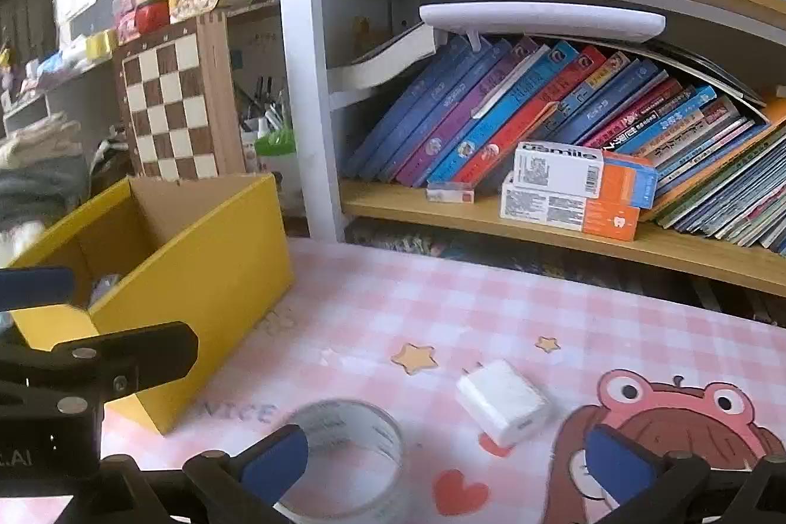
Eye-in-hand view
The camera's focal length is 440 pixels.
line length the tape roll near [347, 456] to the charger near [504, 403]: 10.7 centimetres.
required jaw opening for the charger: 6.2 centimetres.
viewer distance to the charger: 27.7 centimetres.
lens-to-tape roll distance: 27.4 centimetres.
the box range from camera: 28.0 centimetres.
